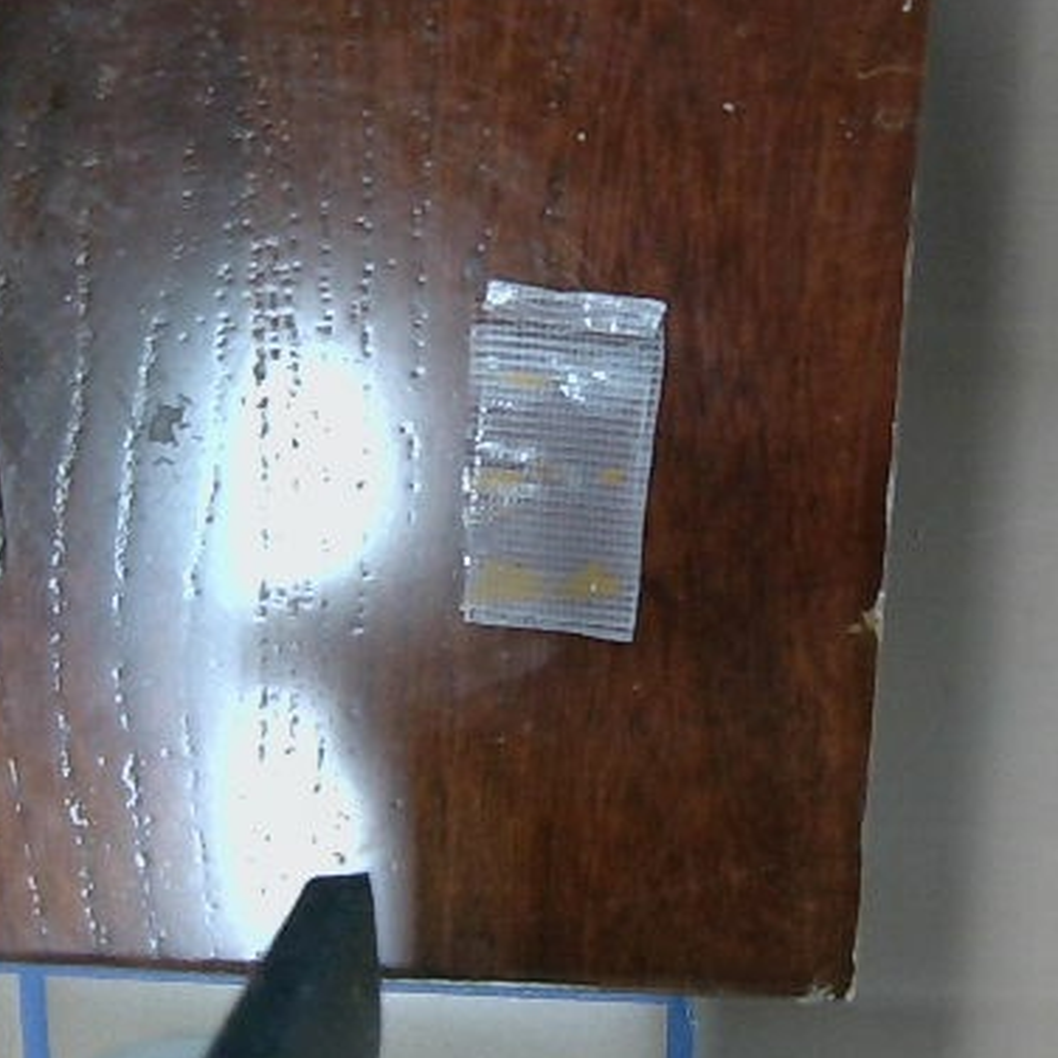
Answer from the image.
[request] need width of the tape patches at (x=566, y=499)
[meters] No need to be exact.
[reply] 0.03 m
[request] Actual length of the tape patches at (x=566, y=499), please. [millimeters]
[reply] 59 mm
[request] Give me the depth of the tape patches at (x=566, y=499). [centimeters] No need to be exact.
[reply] 23 cm
